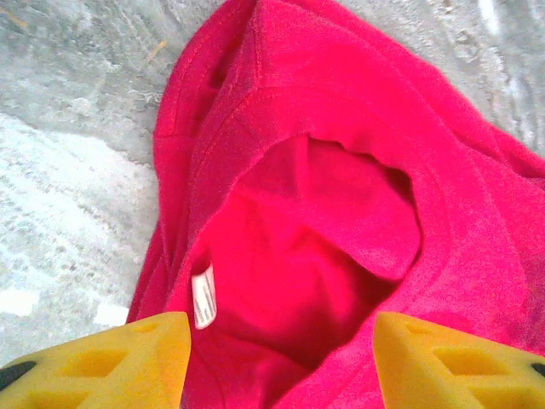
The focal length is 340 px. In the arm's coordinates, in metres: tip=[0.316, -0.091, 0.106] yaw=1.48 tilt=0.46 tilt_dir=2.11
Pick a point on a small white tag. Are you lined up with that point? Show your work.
Small white tag: at (203, 300)
Where the gripper would land: (223, 252)
Gap right in the picture ~ -0.012 m
Gap up in the picture ~ -0.017 m
Picture right, in the arm's axes = (cos(yaw), sin(yaw)) = (cos(1.48), sin(1.48)) = (0.091, 0.996)
Picture up, in the arm's axes = (-sin(yaw), cos(yaw)) = (-0.996, 0.091)
Move = gap right * picture right + gap up * picture up = -0.012 * (0.091, 0.996) + (-0.017) * (-0.996, 0.091) = (0.016, -0.013) m
New position = tip + move = (0.316, -0.091) + (0.016, -0.013) = (0.332, -0.104) m
Length of the move = sqrt(0.016**2 + (-0.013)**2) = 0.021 m
Lined up (within 0.02 m)? 0.021 >= 0.02, so no
